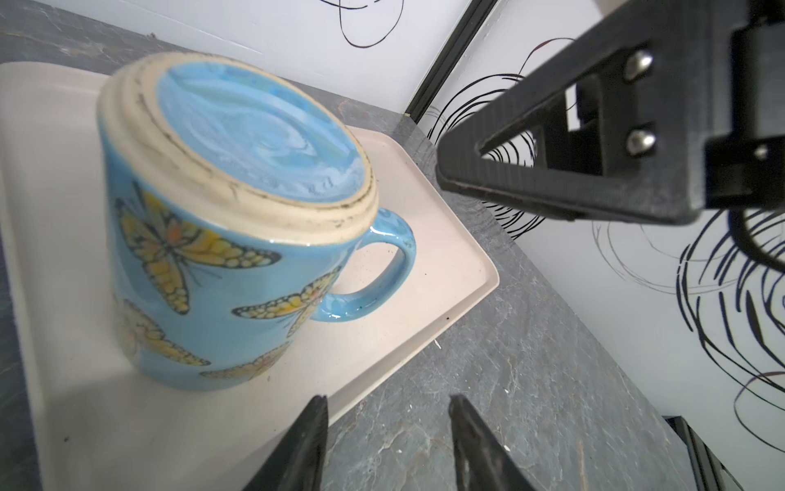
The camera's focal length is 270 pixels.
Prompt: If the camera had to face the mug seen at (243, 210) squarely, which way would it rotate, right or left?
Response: Left.

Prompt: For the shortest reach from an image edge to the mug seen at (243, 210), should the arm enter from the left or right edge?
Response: Left.

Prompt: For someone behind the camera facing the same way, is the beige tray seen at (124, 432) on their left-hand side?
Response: Yes.

